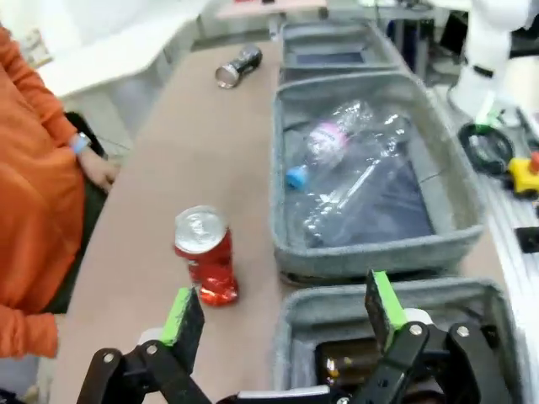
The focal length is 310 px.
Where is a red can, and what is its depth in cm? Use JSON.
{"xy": [203, 241], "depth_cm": 25.6}
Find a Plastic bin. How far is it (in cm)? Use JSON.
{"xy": [442, 168], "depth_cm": 35.3}
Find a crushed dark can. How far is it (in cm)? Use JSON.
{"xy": [229, 75], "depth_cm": 62.1}
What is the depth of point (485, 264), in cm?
31.5
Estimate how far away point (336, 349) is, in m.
0.241
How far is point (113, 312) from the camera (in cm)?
35.1
